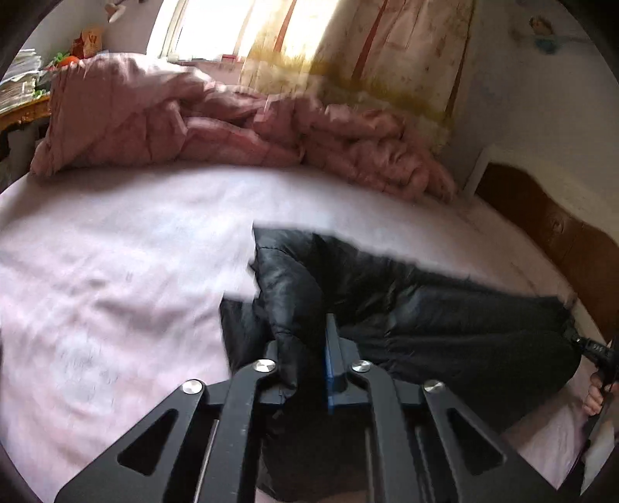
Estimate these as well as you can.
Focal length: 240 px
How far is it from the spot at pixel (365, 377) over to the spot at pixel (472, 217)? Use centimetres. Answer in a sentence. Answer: The 3D distance between the spot at pixel (365, 377) and the spot at pixel (472, 217) comes to 103.8 cm.
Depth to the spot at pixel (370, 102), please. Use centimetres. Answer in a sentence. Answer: From the lens, the spot at pixel (370, 102) is about 95.3 cm away.
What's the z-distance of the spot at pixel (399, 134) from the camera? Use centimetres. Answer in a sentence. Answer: Along the camera's viewing axis, the spot at pixel (399, 134) is 81.6 cm out.
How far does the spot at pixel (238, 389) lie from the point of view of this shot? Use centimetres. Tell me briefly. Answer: The spot at pixel (238, 389) sits 6.7 cm from the camera.
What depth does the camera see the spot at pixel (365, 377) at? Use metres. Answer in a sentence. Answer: From the viewpoint of this photo, the spot at pixel (365, 377) is 0.075 m away.
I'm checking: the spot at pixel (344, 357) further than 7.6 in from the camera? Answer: no
